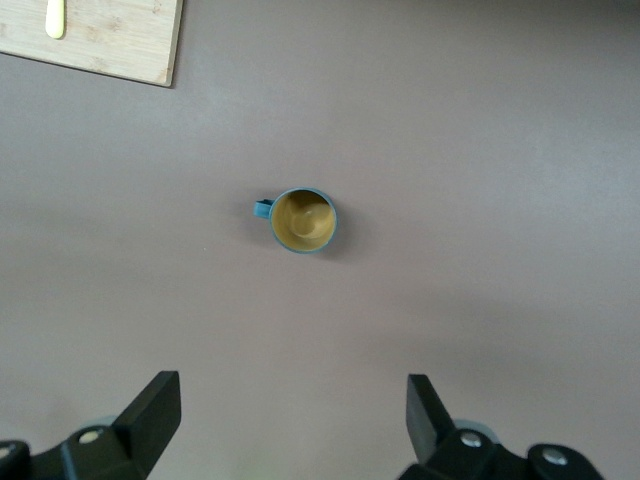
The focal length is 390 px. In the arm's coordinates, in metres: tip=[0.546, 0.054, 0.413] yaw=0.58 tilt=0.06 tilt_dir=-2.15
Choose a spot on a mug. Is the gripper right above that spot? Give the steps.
Mug: at (303, 217)
Spot straight below the gripper: (327, 242)
Gap right in the picture: about -0.034 m
Gap up in the picture: about 0.038 m
Picture right, in the arm's axes = (cos(yaw), sin(yaw)) = (cos(0.58), sin(0.58)) = (0.836, 0.548)
Picture up, in the arm's axes = (-sin(yaw), cos(yaw)) = (-0.548, 0.836)
Move = gap right * picture right + gap up * picture up = -0.034 * (0.836, 0.548) + 0.038 * (-0.548, 0.836) = (-0.049, 0.013) m
Goal = tip + move = (0.546, 0.054) + (-0.049, 0.013) = (0.497, 0.067) m
Distance to move = sqrt((-0.049)^2 + 0.013^2) = 0.051 m
Lined up (within 0.02 m)? 0.051 >= 0.02, so no
